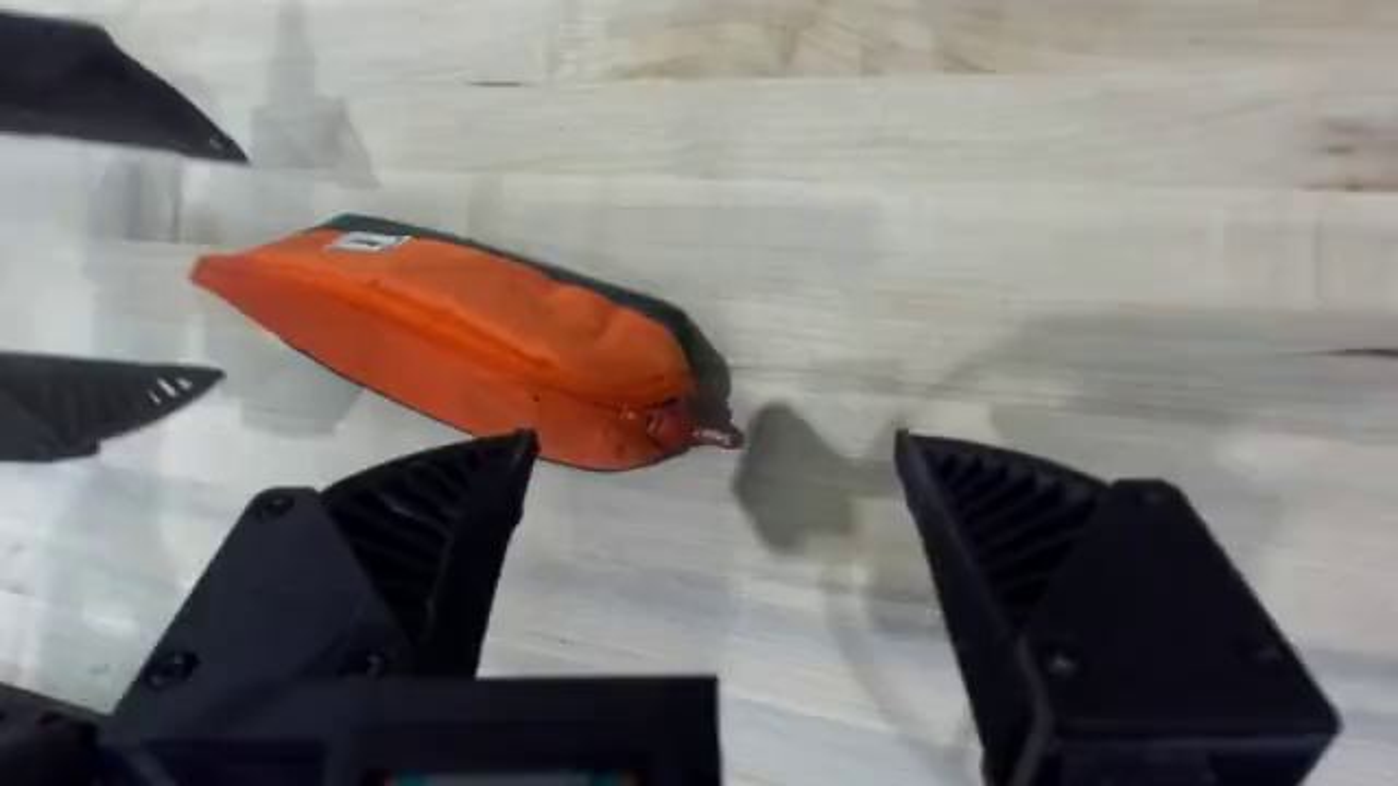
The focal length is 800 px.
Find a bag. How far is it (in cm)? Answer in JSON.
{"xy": [488, 337], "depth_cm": 30.7}
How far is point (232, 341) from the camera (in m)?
0.457
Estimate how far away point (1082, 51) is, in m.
0.323
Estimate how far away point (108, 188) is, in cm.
48.7
